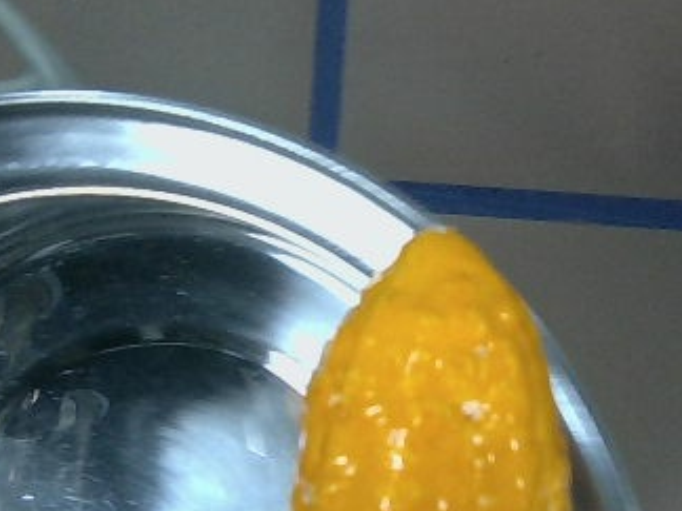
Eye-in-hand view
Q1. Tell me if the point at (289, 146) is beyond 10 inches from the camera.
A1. No.

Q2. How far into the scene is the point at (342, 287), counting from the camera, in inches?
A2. 9.4

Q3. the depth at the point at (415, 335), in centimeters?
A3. 13.4

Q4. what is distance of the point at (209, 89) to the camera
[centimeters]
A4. 33.7

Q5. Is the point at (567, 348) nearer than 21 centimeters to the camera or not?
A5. No.

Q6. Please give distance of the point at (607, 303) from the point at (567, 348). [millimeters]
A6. 20

